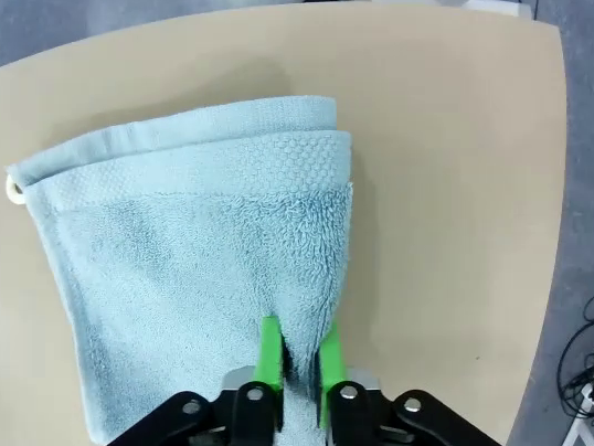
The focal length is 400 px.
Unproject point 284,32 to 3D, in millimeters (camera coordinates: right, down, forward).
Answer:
(-5, -86, 166)

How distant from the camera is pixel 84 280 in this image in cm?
17.6

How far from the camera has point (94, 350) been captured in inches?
7.14

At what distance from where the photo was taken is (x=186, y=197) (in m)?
0.157

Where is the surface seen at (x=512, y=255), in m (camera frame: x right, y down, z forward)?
(0.112, 0.016, 0.186)

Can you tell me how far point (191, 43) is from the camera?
169 mm

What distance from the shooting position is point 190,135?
0.152 m

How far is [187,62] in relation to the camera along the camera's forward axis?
0.172 m

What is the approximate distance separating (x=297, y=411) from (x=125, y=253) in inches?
3.96

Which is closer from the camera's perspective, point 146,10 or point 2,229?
point 2,229

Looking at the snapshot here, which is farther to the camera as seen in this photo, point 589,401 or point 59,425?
point 589,401

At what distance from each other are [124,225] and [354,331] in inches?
4.92

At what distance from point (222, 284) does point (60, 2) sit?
1278mm

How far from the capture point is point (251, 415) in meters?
0.093

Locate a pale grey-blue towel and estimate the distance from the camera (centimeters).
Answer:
(184, 258), 16.3 centimeters

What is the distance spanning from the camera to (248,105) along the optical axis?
14.4cm

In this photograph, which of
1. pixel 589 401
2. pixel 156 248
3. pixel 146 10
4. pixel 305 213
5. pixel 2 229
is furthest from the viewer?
pixel 589 401

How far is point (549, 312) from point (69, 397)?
1382 millimetres
